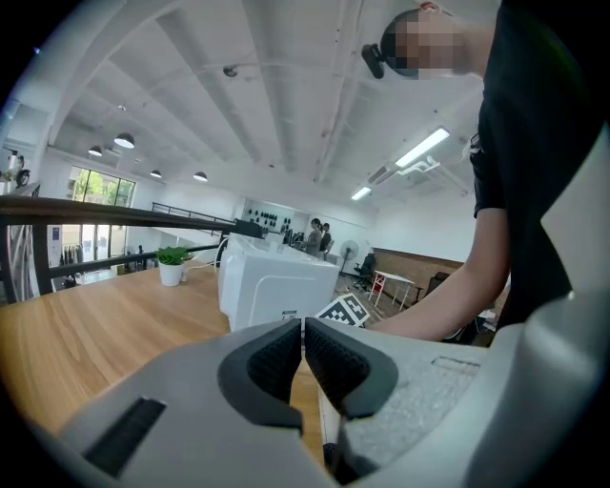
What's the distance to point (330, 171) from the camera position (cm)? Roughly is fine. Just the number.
441
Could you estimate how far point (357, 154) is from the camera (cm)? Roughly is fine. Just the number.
316
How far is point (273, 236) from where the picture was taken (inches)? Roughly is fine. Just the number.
102
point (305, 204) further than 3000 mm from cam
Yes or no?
Yes
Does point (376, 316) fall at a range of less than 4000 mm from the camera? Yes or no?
Yes
